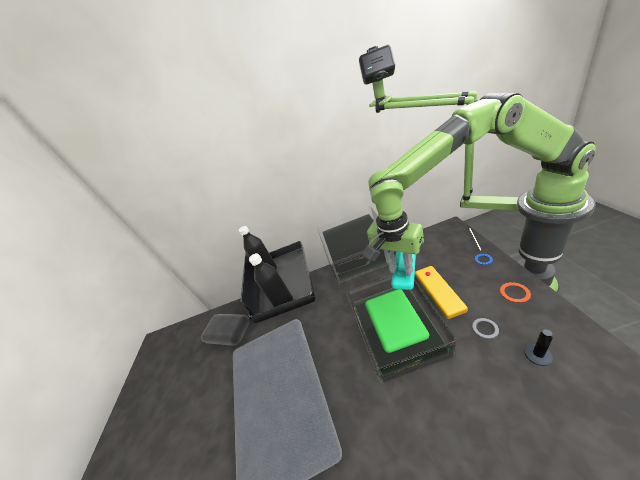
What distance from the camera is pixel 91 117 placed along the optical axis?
1.257 m

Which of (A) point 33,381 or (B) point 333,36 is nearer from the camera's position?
(A) point 33,381

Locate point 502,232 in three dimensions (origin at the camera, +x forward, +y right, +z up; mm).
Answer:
(1887, 1392, 57)

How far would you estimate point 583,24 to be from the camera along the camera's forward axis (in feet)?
4.699

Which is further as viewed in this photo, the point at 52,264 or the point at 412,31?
the point at 412,31

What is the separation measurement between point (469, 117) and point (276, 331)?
2.630 ft

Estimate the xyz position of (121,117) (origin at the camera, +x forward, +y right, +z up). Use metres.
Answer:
(1.280, -1.027, 0.634)

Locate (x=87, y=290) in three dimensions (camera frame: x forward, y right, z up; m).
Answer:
(1.211, -1.138, -0.247)

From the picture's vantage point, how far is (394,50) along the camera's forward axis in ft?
4.378

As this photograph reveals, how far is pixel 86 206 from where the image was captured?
4.514 ft

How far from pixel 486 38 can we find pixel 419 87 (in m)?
0.418

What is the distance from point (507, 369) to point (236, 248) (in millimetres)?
1669

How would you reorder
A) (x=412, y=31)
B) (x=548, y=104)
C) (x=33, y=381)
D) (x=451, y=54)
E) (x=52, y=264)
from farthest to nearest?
(x=548, y=104), (x=451, y=54), (x=412, y=31), (x=52, y=264), (x=33, y=381)

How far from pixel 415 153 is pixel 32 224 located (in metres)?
1.576

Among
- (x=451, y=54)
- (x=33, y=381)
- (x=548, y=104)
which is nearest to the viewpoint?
(x=33, y=381)

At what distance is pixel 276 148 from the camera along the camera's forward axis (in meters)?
1.505

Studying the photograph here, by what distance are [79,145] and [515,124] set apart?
1.876 m

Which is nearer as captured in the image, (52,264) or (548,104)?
(52,264)

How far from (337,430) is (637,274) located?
6.218 ft

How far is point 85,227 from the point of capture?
132.3cm

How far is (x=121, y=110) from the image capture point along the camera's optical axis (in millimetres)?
1264

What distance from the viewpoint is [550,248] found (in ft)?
2.523

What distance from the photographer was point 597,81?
1.562 meters
